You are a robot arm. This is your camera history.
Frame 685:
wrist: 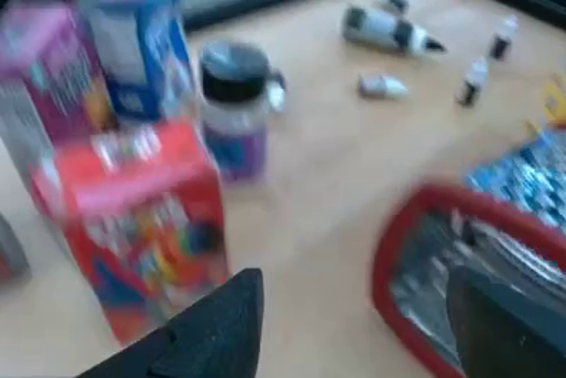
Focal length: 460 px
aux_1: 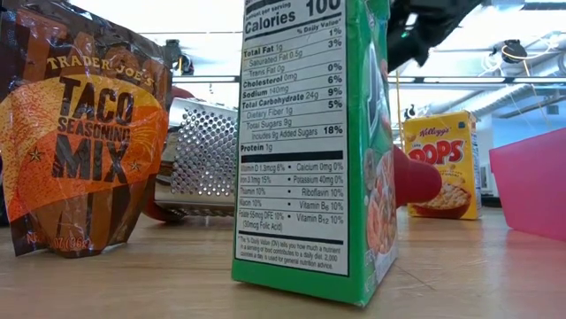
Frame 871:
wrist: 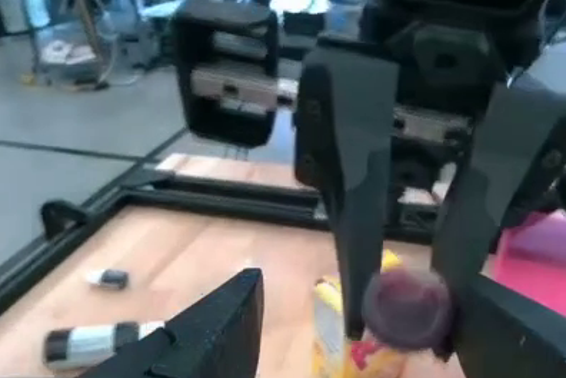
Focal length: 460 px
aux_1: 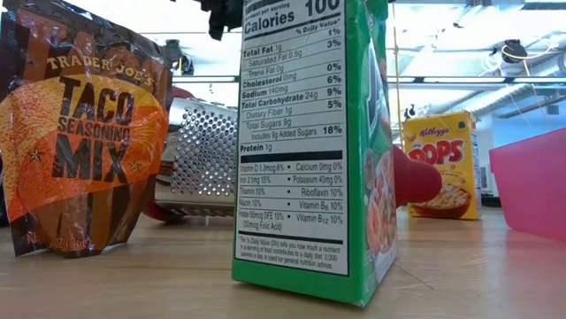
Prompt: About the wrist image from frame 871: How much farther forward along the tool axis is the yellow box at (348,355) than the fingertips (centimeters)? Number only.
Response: 17.7

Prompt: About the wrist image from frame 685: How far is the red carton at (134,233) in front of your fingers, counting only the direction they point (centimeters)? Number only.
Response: 9.9

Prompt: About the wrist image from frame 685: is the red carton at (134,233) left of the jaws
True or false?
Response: true

